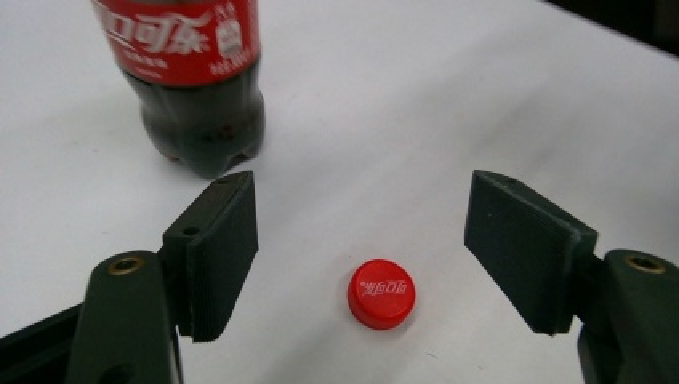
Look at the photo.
5 centimeters of clearance, enough for the bottle cap? Yes
